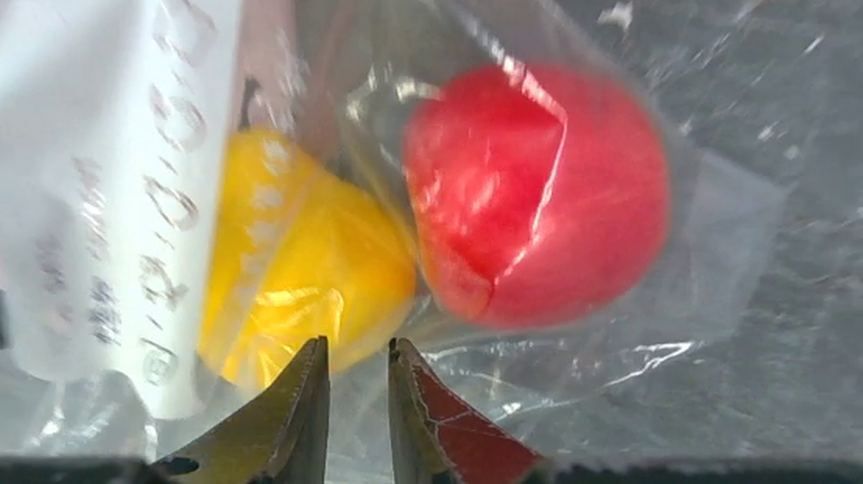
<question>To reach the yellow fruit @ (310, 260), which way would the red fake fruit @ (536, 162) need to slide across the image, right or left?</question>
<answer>left</answer>
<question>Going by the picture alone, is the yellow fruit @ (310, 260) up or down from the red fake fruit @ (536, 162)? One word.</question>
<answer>down</answer>
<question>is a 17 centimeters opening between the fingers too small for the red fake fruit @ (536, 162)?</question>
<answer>No</answer>
